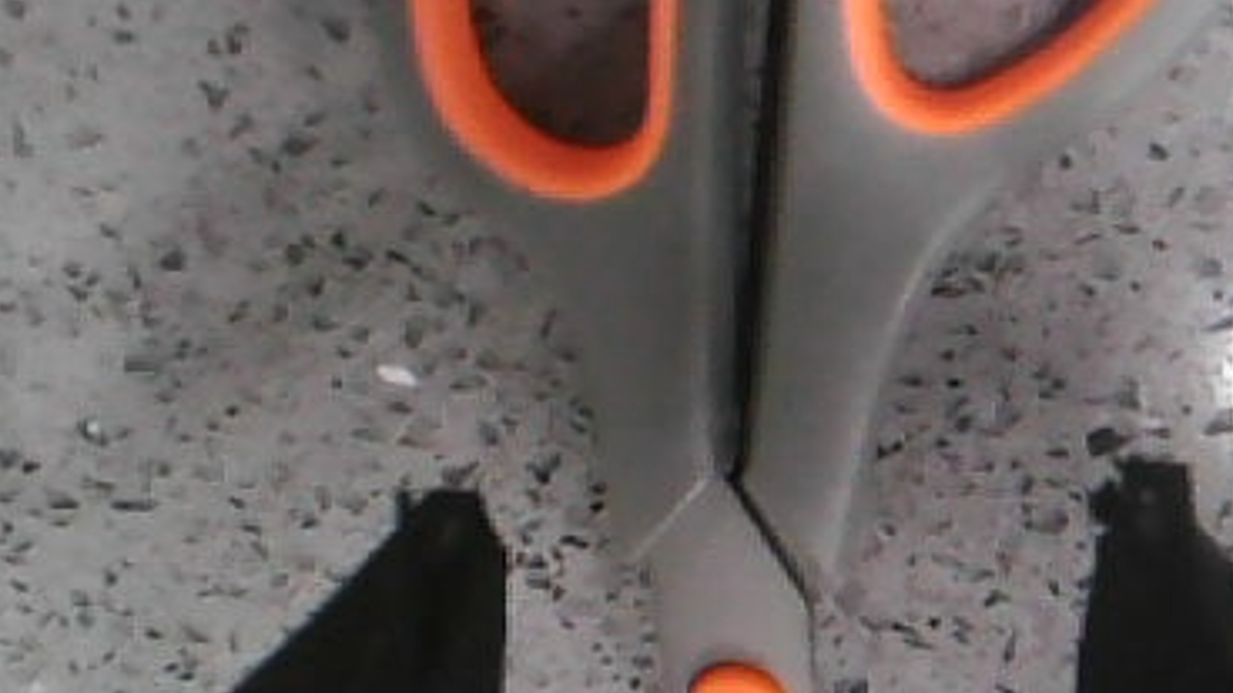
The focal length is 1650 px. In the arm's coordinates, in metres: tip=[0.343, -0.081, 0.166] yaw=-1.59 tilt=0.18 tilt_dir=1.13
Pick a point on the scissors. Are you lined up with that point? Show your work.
Scissors: at (735, 423)
Where the gripper would land: (860, 375)
Gap right in the picture ≈ -0.012 m
Gap up in the picture ≈ -0.007 m
Picture right, in the arm's axes = (cos(yaw), sin(yaw)) = (cos(-1.59), sin(-1.59)) = (-0.019, -1.000)
Picture up, in the arm's axes = (-sin(yaw), cos(yaw)) = (1.000, -0.019)
Move = gap right * picture right + gap up * picture up = -0.012 * (-0.019, -1.000) + (-0.007) * (1.000, -0.019) = (-0.007, 0.012) m
Target = tip + move = (0.343, -0.081) + (-0.007, 0.012) = (0.336, -0.069) m
Length of the move = sqrt((-0.007)^2 + 0.012^2) = 0.014 m
Lined up (within 0.02 m)? 0.014 < 0.02, so yes
